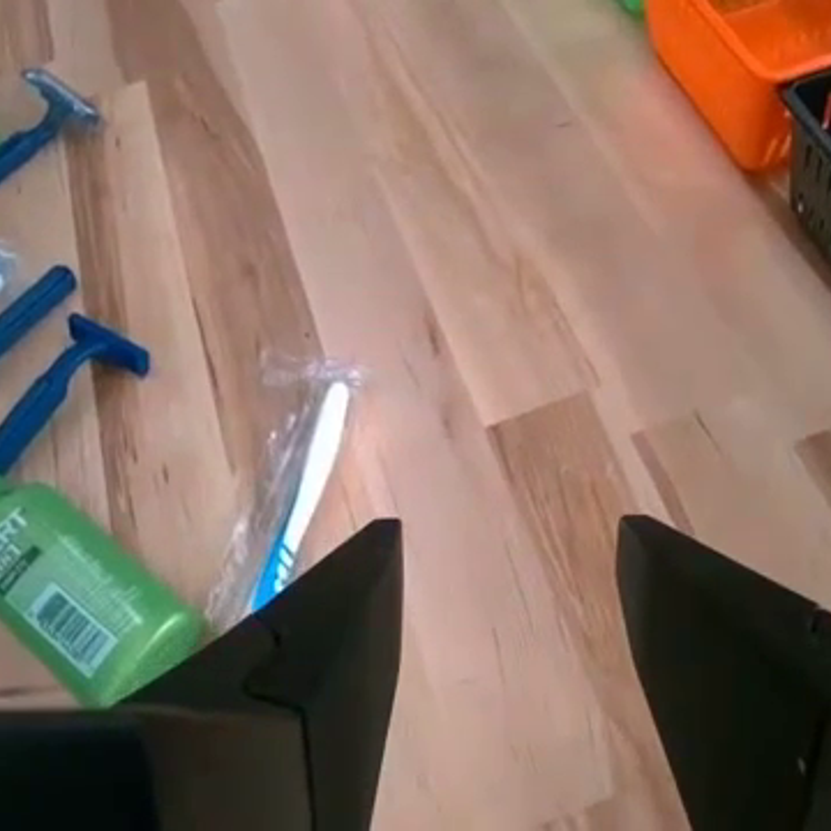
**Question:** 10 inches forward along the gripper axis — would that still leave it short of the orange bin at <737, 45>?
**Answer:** no

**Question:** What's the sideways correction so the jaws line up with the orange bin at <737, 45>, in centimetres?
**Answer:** It's 8.7 centimetres to the right.

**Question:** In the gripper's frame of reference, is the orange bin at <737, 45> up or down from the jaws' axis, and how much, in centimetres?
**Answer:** It's 8.5 centimetres up.

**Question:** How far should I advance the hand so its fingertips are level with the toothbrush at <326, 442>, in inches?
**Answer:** About 5.5 inches along the axis.

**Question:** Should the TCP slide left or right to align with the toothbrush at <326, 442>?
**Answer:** Pretty sure it's left.

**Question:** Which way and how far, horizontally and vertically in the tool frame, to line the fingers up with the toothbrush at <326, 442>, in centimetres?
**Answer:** It's 5.3 centimetres to the left and 4.2 centimetres down in the gripper's frame.

